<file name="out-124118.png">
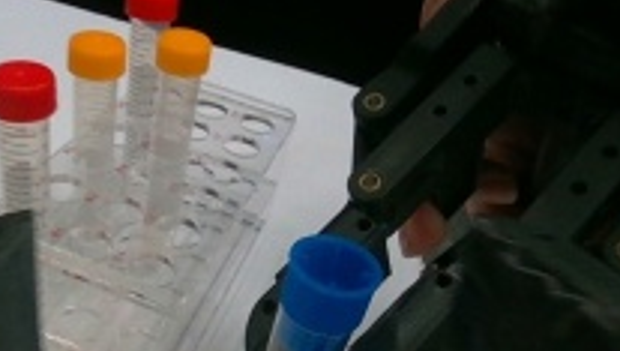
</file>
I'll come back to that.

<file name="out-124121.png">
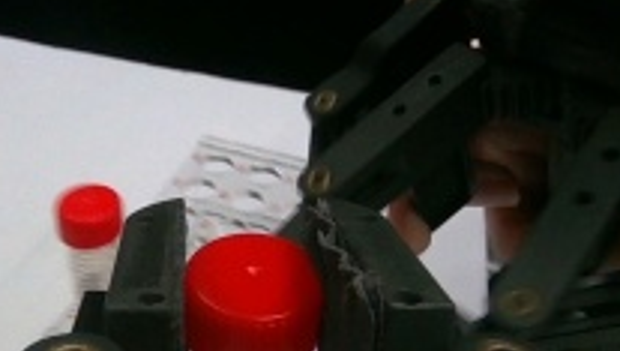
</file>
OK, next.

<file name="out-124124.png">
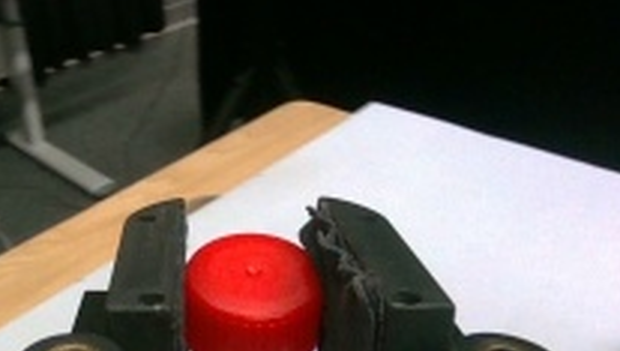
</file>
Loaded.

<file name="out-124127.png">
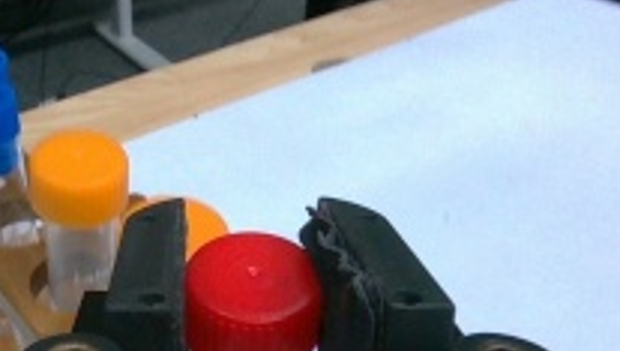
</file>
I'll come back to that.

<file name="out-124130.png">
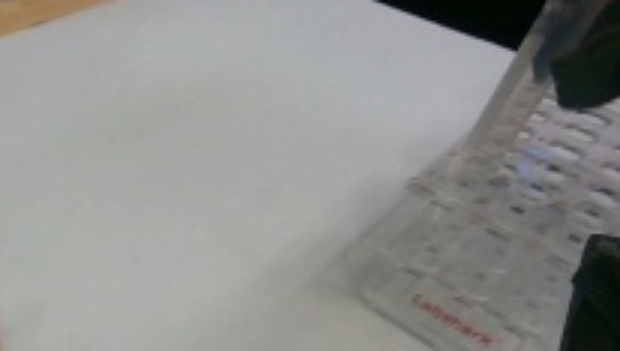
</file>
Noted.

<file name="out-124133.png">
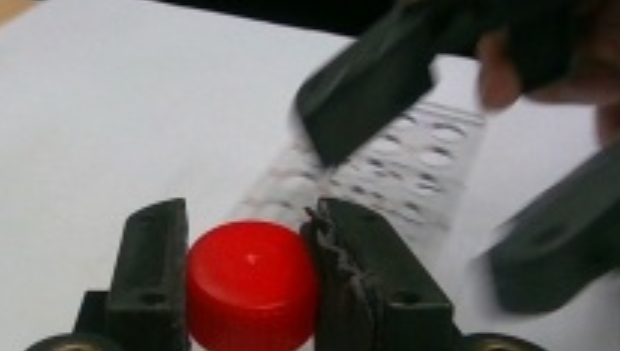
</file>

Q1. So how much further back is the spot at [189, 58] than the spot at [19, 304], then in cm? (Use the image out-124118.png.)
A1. 16.2 centimeters

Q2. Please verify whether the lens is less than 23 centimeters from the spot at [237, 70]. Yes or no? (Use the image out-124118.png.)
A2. no

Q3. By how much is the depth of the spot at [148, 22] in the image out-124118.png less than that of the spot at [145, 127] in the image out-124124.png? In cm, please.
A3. 176.9 centimeters

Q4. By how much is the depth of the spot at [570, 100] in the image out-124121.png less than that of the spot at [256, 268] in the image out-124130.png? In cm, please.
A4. 16.5 centimeters

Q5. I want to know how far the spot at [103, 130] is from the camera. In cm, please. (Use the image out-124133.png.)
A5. 43.5 centimeters

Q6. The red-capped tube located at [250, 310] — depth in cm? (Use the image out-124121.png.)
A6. 8.3 centimeters

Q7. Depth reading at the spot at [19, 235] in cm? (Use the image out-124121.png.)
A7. 35.7 centimeters

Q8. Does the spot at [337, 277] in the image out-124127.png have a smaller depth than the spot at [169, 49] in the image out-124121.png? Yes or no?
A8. yes

